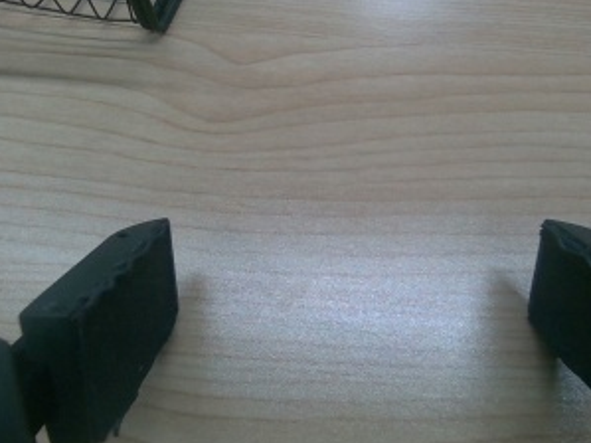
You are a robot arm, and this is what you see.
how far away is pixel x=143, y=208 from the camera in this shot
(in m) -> 0.120m
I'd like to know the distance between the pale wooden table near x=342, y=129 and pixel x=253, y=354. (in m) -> 0.069m
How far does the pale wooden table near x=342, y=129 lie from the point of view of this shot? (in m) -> 0.129m
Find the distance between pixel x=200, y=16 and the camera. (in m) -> 0.153m
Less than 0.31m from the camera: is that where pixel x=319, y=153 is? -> yes
